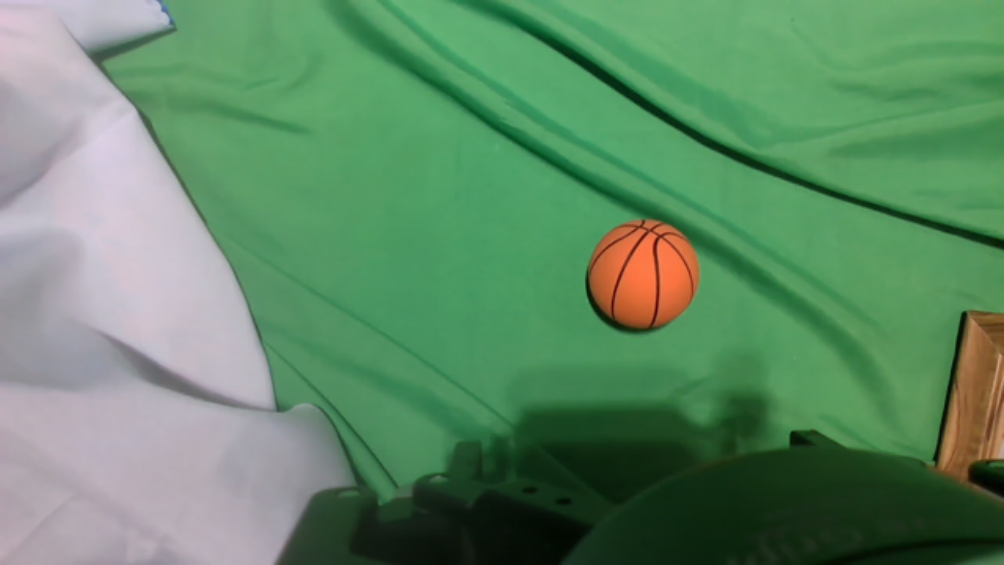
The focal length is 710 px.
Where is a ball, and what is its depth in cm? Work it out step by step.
Position in the image: (643, 275)
Edges: (587, 274), (698, 274)
Size in the image = 698 − 587 = 111 px
True size ≈ 5.9 cm
Depth = focal length × true size / size in the image = 710 × 5.9 / 111 = 37.7 cm
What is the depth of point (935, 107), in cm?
41.5
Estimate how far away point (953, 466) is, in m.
0.41
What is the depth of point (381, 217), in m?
0.42
